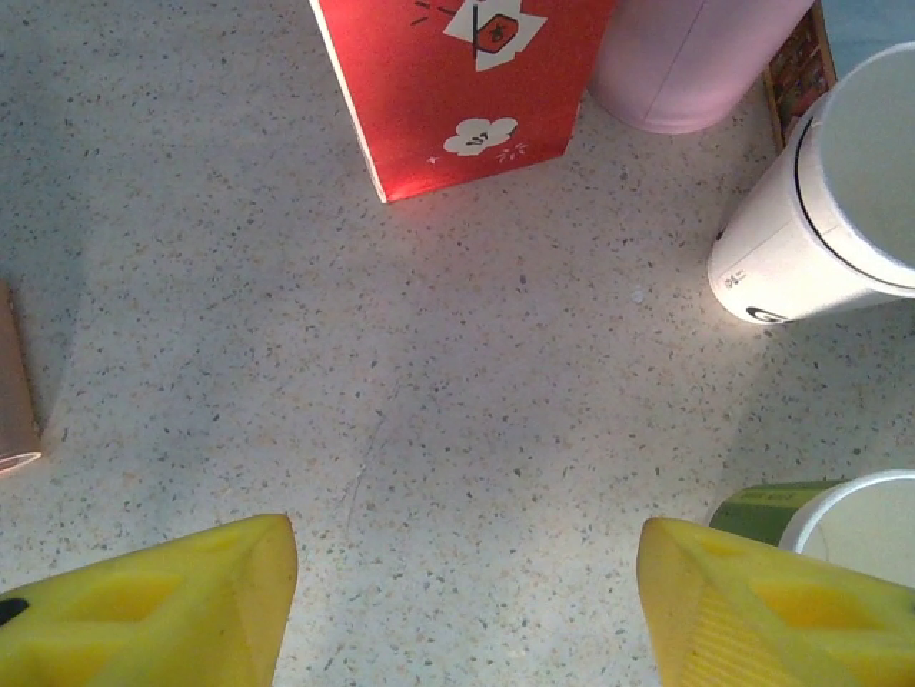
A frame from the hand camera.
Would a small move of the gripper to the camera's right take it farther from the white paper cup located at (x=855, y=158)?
No

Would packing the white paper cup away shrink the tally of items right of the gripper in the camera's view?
Yes

